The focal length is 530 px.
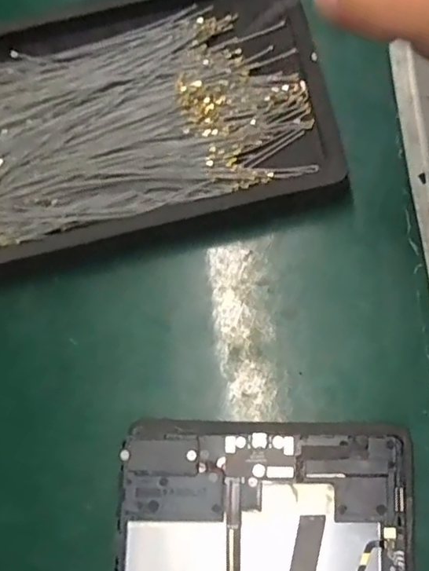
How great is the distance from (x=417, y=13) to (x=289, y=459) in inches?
8.01

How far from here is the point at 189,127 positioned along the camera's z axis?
0.340 m

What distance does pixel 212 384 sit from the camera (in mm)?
307

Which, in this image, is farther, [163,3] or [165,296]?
[163,3]

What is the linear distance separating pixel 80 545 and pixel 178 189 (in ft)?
0.683

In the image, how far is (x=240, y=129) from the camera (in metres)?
0.342

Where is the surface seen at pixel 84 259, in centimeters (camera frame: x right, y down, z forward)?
(-7.6, -1.2, 34.8)

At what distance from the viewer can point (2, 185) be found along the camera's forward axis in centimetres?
35.1

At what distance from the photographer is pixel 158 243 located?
347 millimetres

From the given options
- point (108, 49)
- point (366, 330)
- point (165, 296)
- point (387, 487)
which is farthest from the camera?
point (108, 49)

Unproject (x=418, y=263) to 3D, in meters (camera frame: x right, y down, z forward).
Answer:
(0.121, -0.013, 0.308)

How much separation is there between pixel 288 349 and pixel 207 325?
5.1cm

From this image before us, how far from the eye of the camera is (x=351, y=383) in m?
0.296

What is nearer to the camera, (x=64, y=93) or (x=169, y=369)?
(x=169, y=369)

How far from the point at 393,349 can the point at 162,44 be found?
0.771 ft

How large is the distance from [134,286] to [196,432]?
0.102m

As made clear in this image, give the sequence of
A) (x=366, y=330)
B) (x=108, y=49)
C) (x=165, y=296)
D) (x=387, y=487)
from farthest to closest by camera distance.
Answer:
(x=108, y=49) > (x=165, y=296) > (x=366, y=330) > (x=387, y=487)

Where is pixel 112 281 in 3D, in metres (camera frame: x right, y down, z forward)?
(-0.059, 0.001, 0.343)

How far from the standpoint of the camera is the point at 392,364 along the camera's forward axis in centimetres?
29.4

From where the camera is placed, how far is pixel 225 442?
0.907 ft

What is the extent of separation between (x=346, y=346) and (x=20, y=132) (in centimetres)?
22.7

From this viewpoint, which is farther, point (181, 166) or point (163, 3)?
point (163, 3)

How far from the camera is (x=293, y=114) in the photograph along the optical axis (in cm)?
34.1
